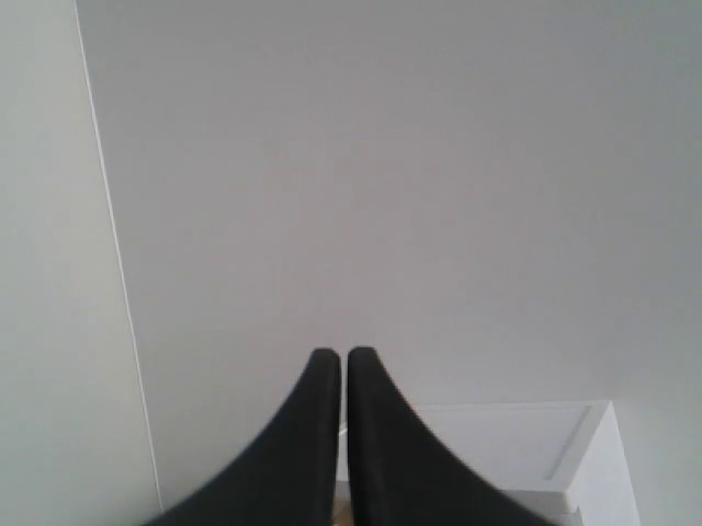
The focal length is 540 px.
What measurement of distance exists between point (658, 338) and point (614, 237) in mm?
125

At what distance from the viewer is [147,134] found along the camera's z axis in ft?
3.201

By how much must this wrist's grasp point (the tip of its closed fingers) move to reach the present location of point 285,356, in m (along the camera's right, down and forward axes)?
(-0.106, 0.163, 0.783)

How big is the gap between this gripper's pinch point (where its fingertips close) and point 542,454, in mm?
511

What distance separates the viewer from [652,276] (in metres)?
0.625

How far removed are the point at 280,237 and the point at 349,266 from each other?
0.131 m

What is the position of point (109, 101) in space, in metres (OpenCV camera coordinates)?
(-0.449, -0.259, 1.018)

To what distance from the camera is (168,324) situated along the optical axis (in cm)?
102.5

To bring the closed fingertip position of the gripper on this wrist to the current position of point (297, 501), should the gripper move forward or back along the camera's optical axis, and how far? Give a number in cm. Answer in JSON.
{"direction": "back", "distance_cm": 5.7}

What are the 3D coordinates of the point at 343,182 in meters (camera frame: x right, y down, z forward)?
(-0.009, -0.085, 0.797)

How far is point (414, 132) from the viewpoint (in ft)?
2.420

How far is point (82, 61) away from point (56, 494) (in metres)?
0.799

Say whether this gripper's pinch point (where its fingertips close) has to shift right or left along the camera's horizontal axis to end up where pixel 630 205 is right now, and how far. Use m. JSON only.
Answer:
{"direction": "right", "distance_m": 0.323}

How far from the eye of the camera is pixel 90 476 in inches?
39.50

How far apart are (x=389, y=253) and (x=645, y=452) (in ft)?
1.301

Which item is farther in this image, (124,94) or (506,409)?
(124,94)

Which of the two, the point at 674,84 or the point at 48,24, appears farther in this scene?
the point at 48,24

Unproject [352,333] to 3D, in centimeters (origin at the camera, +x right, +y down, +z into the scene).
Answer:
(0.5, 14.3, 82.5)

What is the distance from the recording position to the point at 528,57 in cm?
66.2

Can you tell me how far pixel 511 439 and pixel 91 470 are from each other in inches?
31.28

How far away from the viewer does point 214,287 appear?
0.955 metres

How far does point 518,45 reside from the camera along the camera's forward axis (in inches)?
26.22

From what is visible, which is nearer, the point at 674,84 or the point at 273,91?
the point at 674,84

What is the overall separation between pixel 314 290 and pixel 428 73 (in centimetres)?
36.5

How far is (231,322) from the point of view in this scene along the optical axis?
950 mm
